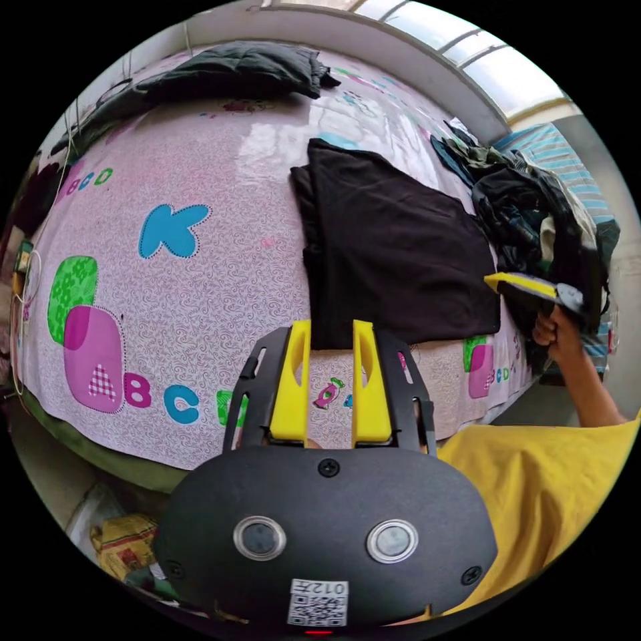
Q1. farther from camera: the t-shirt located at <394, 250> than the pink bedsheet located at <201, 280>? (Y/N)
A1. Y

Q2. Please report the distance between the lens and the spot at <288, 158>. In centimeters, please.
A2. 26.1 cm

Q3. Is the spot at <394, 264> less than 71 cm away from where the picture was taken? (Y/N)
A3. Y

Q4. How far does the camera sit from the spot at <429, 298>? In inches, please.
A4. 12.6 in

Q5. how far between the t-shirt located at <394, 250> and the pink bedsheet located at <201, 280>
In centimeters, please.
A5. 30.4 cm

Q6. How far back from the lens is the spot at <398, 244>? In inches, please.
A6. 11.8 in

